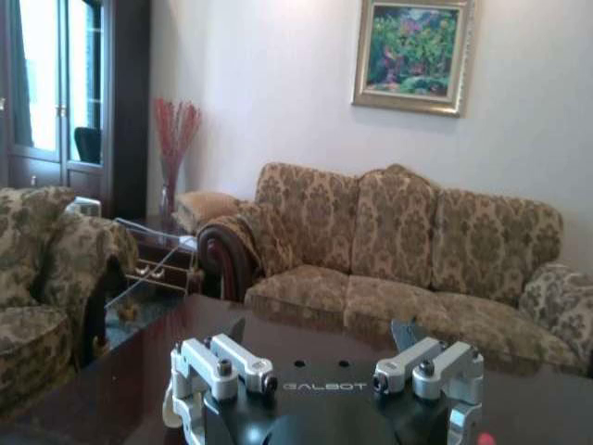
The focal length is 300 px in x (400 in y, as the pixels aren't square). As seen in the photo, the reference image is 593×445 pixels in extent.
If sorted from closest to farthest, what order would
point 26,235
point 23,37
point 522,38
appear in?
point 26,235 < point 522,38 < point 23,37

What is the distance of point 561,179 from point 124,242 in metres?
2.81

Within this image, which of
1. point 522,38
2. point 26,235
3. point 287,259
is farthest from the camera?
point 522,38

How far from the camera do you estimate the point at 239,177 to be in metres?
2.60

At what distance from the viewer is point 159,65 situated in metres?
2.67

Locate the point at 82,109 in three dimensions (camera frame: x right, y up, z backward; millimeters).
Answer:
(-1768, 710, -2417)

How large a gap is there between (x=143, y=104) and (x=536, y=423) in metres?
2.98

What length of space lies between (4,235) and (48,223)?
0.13 metres

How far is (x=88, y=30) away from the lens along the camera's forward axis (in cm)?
234.6

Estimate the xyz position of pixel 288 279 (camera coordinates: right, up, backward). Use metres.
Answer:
(-0.067, -0.224, -1.729)

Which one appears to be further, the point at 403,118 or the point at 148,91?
the point at 148,91

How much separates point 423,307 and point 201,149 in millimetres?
2034

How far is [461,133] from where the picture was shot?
2262mm

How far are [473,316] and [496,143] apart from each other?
1.15 meters

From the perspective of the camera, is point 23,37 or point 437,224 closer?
point 437,224

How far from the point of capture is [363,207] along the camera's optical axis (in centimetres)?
215.6

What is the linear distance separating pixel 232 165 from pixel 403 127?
1.43 m

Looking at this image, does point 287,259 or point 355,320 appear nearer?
point 355,320

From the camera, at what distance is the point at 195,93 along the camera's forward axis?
8.623 feet

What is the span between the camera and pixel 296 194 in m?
2.21

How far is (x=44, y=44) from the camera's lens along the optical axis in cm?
243.0

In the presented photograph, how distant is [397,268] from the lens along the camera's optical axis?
2052 mm

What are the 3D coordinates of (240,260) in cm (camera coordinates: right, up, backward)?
(-33.6, -14.2, -169.0)
